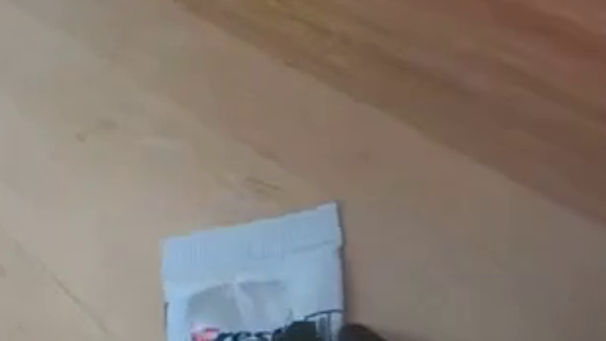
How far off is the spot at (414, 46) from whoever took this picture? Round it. That's 5 inches.
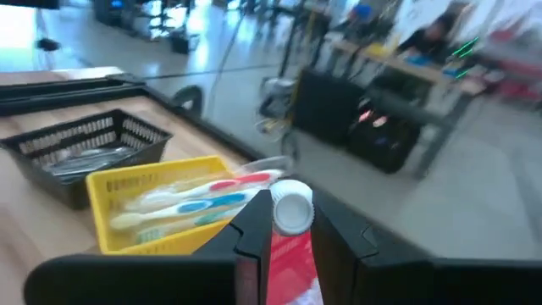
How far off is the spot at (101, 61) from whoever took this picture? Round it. That's 117 inches.
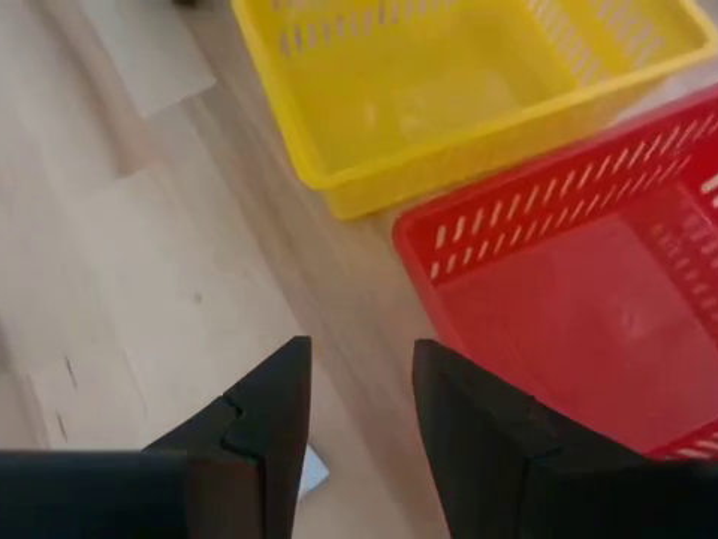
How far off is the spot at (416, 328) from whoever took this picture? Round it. That's 8 inches.
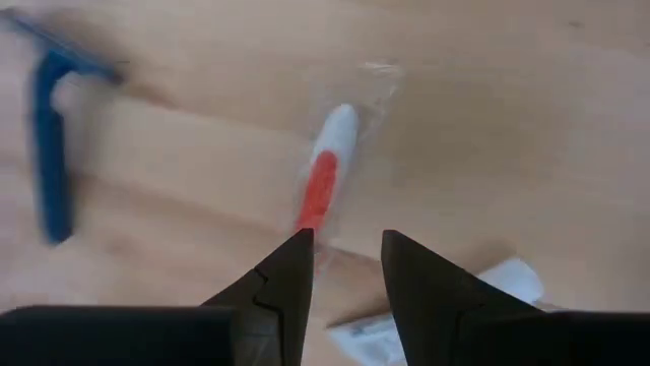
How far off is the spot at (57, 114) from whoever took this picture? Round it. That's 6 inches.
